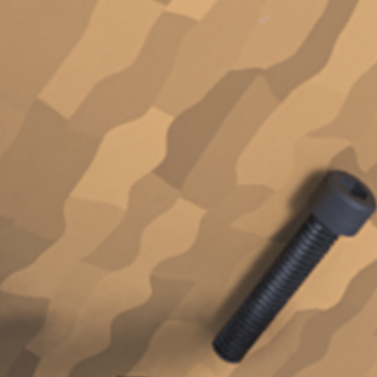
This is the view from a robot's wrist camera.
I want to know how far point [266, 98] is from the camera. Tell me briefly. About 182mm from the camera.
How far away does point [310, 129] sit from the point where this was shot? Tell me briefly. About 188mm from the camera.
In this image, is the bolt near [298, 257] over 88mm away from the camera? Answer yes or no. Yes.
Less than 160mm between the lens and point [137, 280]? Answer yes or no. No.
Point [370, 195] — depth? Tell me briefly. It's roughly 192mm from the lens.
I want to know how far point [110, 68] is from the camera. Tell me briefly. Its depth is about 175mm.
